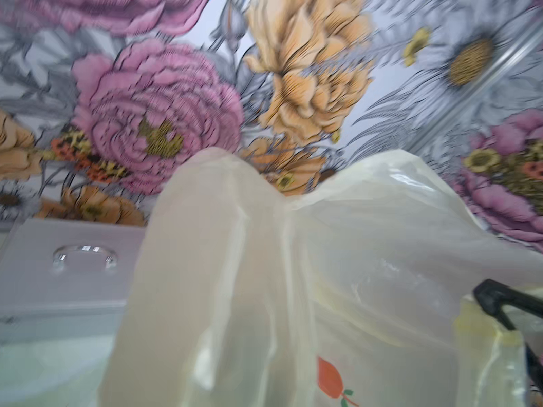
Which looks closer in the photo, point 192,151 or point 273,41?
point 273,41

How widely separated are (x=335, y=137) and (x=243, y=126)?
27.1cm

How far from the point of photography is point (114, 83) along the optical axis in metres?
0.37

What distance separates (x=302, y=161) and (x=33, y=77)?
597 mm

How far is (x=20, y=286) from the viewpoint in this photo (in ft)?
1.05

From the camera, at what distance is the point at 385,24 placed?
1.537ft

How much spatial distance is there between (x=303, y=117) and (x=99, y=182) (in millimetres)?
515

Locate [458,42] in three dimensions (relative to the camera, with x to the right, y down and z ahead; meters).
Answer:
(0.415, -0.338, 0.556)

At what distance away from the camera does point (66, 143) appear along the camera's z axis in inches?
16.33

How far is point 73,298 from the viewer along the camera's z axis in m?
0.35

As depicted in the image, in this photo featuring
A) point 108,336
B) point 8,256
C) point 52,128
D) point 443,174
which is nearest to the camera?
point 8,256

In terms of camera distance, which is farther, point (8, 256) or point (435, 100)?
point (435, 100)

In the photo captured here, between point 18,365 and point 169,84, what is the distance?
21.81 inches

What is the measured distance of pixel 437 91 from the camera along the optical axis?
645mm

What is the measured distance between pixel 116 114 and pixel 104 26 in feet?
0.46

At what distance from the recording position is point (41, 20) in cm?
28.5

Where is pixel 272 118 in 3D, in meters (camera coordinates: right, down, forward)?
(-0.001, -0.189, 0.537)

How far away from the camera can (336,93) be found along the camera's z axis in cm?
54.5

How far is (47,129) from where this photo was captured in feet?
1.26

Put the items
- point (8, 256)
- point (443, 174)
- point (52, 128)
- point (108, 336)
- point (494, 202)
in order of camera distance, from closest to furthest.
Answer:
point (8, 256)
point (52, 128)
point (108, 336)
point (494, 202)
point (443, 174)

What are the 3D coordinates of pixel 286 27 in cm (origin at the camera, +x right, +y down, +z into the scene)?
(2.5, -29.7, 41.0)

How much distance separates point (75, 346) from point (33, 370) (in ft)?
0.21

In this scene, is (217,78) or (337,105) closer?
(217,78)
